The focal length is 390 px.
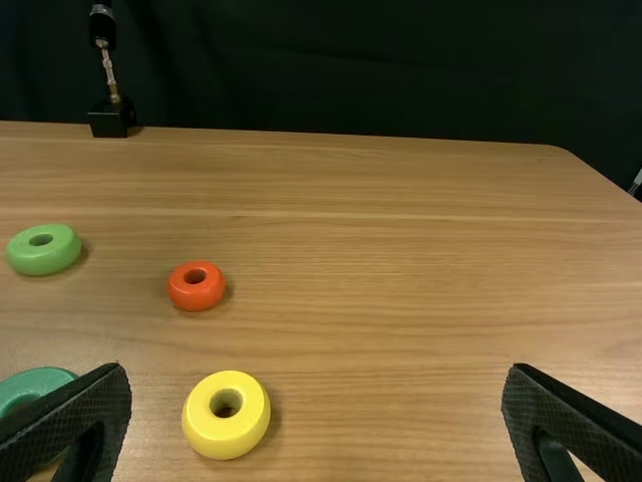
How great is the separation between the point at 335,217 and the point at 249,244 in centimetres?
10.1

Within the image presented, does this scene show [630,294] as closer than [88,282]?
No

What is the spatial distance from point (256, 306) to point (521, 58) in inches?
24.75

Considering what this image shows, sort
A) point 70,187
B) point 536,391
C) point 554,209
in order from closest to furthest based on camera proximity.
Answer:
1. point 536,391
2. point 70,187
3. point 554,209

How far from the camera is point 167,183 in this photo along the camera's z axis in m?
0.451

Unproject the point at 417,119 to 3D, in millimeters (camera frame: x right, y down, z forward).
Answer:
(187, -223, 704)

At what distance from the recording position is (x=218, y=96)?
68.9 cm

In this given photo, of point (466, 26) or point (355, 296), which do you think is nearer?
point (355, 296)

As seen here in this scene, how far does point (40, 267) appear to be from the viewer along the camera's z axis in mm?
309

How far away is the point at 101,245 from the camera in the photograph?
1.156 ft

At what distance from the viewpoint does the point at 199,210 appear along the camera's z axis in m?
0.410

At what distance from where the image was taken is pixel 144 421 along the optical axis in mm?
226

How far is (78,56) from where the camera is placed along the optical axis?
25.34 inches

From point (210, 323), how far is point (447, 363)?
0.174m

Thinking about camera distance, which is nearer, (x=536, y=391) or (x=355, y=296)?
(x=536, y=391)

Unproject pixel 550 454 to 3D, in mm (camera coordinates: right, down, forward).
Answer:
(49, 44, 80)

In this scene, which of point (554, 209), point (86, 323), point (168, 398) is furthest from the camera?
point (554, 209)

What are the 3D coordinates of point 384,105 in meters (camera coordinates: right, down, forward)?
(0.124, -0.243, 0.691)

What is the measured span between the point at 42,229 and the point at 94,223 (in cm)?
5.0

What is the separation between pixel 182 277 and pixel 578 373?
298mm

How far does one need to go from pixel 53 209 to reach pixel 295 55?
0.444 m

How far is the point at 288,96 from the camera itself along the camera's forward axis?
686 millimetres

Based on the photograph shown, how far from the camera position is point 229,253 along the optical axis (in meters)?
0.356
